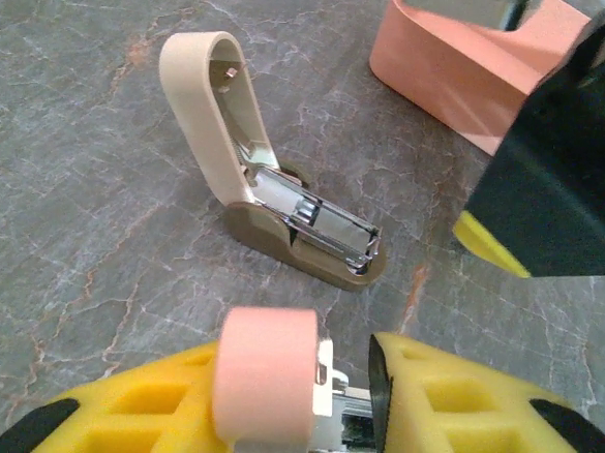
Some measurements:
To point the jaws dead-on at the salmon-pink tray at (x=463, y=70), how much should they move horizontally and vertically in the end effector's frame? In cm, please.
Right by 7.7 centimetres, up by 4.5 centimetres.

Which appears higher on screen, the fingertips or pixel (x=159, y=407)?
The fingertips.

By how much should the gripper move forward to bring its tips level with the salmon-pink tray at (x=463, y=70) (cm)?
14.3 centimetres.

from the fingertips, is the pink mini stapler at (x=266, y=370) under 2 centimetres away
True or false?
False.

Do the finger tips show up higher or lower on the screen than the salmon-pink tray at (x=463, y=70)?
Lower.

